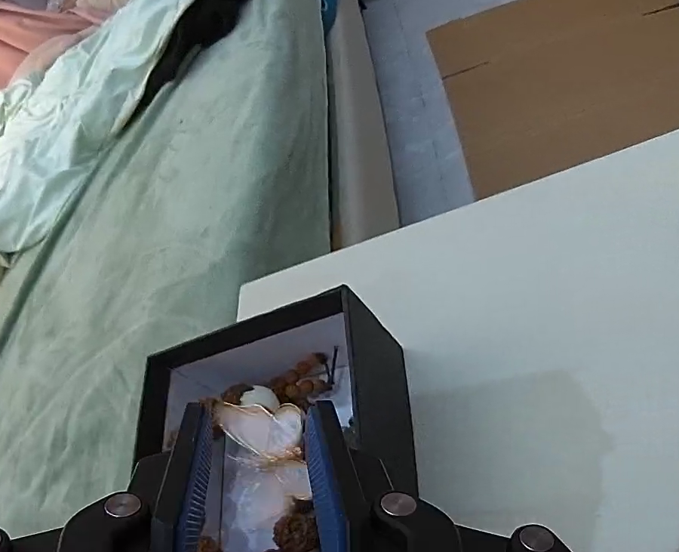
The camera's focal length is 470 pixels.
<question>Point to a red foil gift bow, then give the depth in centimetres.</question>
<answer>I can't see the red foil gift bow here.</answer>
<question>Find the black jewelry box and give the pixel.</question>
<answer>(381, 383)</answer>
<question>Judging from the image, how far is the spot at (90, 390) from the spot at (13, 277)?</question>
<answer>From the spot at (90, 390) to the spot at (13, 277) it is 39.2cm.</answer>
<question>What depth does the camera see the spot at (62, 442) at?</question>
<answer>In camera coordinates, the spot at (62, 442) has a depth of 28.9cm.</answer>
